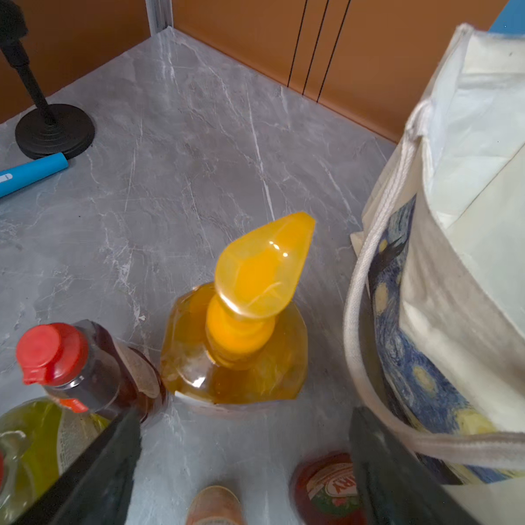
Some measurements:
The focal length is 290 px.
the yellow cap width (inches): 1.2
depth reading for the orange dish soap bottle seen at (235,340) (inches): 5.4
